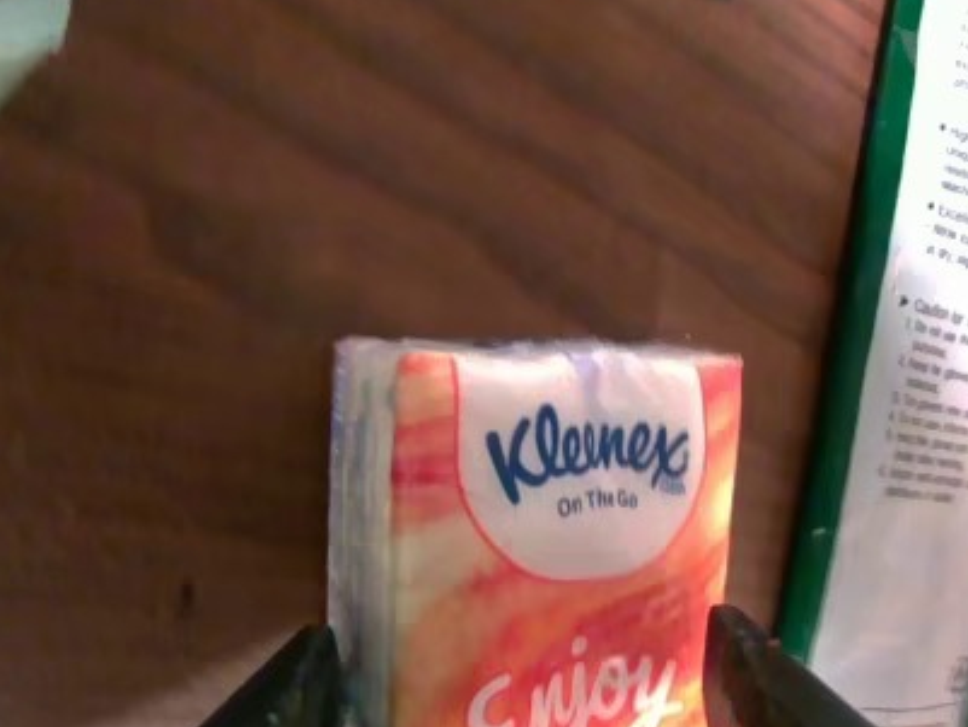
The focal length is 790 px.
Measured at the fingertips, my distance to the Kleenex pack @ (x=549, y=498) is 2.6 cm.
